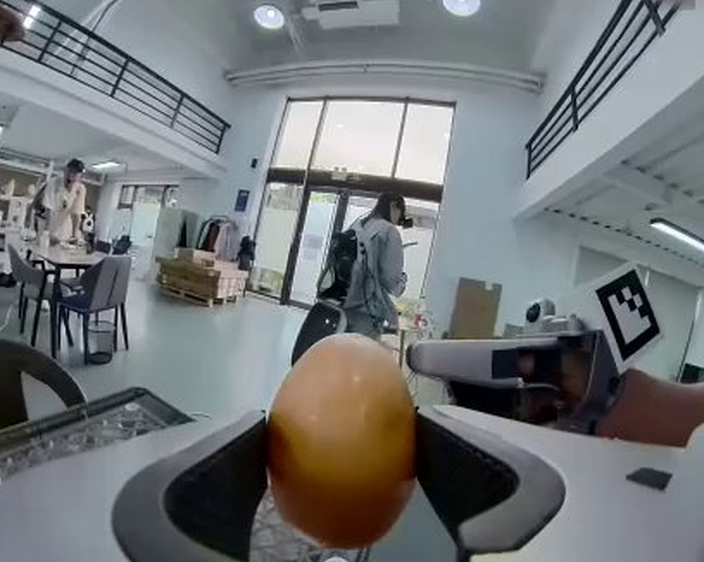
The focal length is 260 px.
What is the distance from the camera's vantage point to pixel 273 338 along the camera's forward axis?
290.4 cm

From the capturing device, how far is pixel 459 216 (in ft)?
12.710

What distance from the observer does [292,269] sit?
15.372ft

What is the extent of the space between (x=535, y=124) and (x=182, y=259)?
6104 millimetres

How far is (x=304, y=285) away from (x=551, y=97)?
5033 mm

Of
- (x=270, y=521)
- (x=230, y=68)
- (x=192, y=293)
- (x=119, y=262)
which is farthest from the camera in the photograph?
(x=230, y=68)

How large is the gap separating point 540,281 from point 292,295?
164.32 inches

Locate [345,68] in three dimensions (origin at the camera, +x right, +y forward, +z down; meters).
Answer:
(-0.063, 3.857, -3.755)

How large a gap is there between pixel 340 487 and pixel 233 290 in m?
4.312

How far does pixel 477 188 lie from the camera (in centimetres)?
379.3

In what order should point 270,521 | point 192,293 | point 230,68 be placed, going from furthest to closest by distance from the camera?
point 230,68
point 192,293
point 270,521

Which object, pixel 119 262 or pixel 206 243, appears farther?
pixel 206 243

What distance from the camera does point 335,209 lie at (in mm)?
4522

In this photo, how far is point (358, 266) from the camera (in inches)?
51.47

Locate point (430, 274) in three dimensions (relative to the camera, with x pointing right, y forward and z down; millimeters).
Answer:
(1223, 3989, -96)

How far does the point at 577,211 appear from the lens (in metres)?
3.189

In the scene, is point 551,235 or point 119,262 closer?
point 119,262

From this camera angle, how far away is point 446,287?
391.5 centimetres

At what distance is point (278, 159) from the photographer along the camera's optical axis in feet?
15.517

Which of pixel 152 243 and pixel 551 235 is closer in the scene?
pixel 551 235

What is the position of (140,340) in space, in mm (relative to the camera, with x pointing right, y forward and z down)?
(-1885, 1895, 533)

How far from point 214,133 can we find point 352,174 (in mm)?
2973
